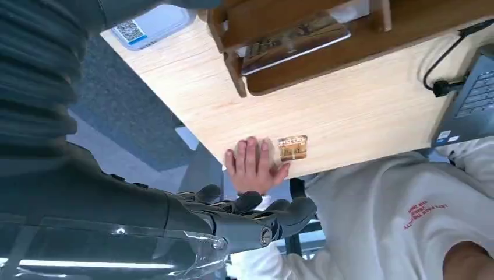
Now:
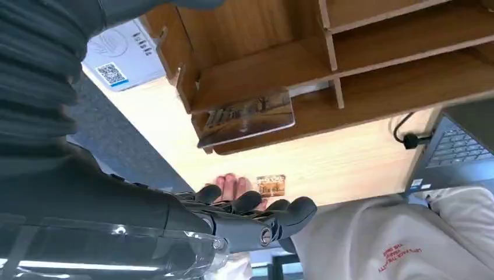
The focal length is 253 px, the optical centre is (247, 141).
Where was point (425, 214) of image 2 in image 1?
[450, 171]
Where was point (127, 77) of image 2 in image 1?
[145, 33]
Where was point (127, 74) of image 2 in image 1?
[146, 28]
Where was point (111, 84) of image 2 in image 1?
[129, 42]
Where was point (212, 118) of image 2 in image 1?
[249, 51]
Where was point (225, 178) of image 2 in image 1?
[246, 142]
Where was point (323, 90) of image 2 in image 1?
[363, 18]
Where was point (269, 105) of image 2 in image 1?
[312, 28]
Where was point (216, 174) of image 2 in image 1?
[238, 138]
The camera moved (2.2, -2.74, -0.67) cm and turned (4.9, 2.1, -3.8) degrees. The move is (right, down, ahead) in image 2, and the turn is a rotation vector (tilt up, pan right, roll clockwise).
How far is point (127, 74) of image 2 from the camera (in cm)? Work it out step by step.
In image 1: (146, 28)
Lens distortion: small
Corrected for the turn = (146, 28) rotated by (-4.9, -2.1, 3.8) degrees = (146, 45)
Parallax in y = 45 − 74 = -29 px
Pixels from centre = 45 − 141 = -96 px
Depth = (focal length × move down − pixels from centre × move ahead) / parallax = (253 × (-2.74) − (-96) × (-0.67)) / (-29) = (-693.22 − 64.32) / (-29) = -757.54 / (-29) = 26.1 cm
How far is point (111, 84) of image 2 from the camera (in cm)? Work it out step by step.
In image 1: (129, 42)
Lens distortion: small
Corrected for the turn = (129, 42) rotated by (-4.9, -2.1, 3.8) degrees = (127, 57)
Parallax in y = 57 − 84 = -27 px
Pixels from centre = 57 − 141 = -84 px
Depth = (focal length × move down − pixels from centre × move ahead) / parallax = (253 × (-2.74) − (-84) × (-0.67)) / (-27) = (-693.22 − 56.28) / (-27) = -749.5 / (-27) = 27.8 cm
